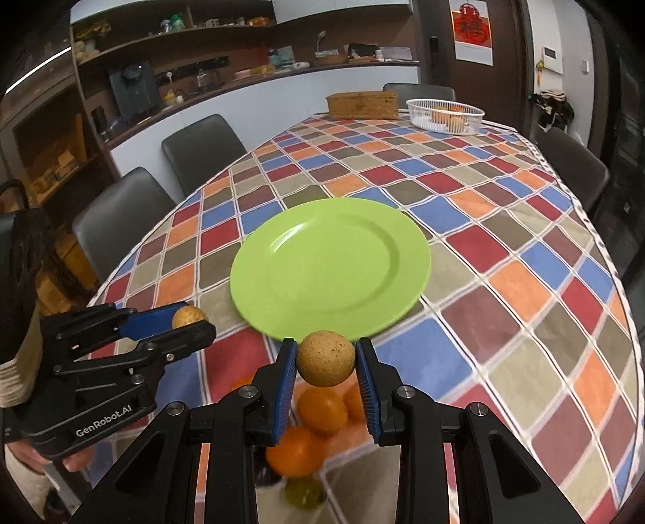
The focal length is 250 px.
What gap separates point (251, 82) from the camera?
3.589 ft

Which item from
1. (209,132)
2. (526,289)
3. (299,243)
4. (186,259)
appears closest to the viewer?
(526,289)

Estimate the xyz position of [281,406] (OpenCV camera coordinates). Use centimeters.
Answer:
(-1.5, 4.2, 7.4)

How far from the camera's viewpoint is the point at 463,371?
0.175 meters

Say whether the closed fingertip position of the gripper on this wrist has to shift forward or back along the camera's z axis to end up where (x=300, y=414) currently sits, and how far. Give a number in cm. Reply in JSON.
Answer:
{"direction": "forward", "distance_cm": 2.8}

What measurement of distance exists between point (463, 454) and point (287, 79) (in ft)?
6.525

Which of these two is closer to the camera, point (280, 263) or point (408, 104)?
point (280, 263)

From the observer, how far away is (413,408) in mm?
66

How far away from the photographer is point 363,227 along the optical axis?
0.307 metres

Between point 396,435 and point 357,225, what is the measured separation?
0.274 meters

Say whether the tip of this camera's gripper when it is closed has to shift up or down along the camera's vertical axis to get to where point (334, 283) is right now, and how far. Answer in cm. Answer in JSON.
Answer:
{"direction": "up", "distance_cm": 3.0}

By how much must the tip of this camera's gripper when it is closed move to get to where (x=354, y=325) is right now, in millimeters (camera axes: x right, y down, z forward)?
(23, 3, 75)

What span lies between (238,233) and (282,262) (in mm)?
119

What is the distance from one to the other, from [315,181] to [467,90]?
2.122 meters

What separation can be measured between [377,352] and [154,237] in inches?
18.81

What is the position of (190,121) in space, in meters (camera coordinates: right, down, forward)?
(-0.635, -0.727, 0.861)

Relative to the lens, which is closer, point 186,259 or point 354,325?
point 354,325

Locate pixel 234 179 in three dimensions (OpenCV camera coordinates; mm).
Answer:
(-215, -231, 524)

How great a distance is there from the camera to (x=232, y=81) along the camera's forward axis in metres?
1.244

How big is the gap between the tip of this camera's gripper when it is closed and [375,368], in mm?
42

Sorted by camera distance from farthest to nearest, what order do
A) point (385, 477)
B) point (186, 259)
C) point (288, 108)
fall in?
point (288, 108) > point (186, 259) > point (385, 477)

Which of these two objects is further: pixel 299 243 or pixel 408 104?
pixel 408 104

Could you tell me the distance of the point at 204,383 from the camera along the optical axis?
20.3 cm

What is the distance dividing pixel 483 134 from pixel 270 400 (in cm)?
88.4

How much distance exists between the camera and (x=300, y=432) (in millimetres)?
142

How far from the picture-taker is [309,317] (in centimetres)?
22.4

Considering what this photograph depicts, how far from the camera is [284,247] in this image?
30.6cm
